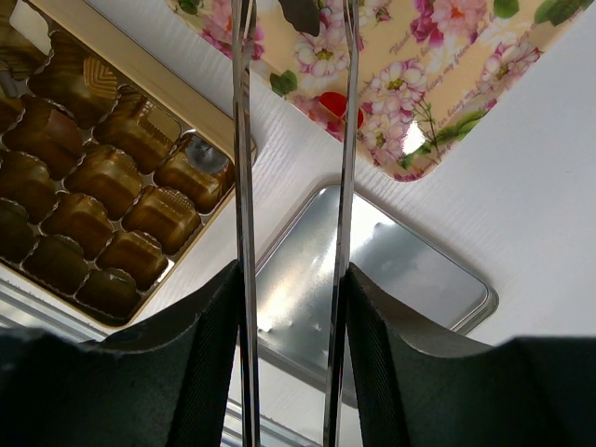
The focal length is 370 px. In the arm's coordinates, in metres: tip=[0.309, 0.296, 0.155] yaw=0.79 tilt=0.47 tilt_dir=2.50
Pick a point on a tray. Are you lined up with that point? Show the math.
Tray: pixel (440, 60)
Spot straight below the gripper: (308, 175)
Offset right in the picture ≈ 0.083 m
Offset up in the picture ≈ 0.081 m
Picture right, in the arm's axes = (cos(yaw), sin(yaw)) = (cos(0.79), sin(0.79)) = (0.704, 0.710)
Picture up, in the arm's axes = (-sin(yaw), cos(yaw)) = (-0.710, 0.704)
Move = offset right × picture right + offset up × picture up = 0.083 × (0.704, 0.710) + 0.081 × (-0.710, 0.704) = (0.001, 0.116) m
Target = tip + move = (0.309, 0.296) + (0.001, 0.116) = (0.310, 0.412) m
Distance to move = √(0.001² + 0.116²) = 0.116 m
Lined up (within 0.02 m)? 0.116 ≥ 0.02, so no
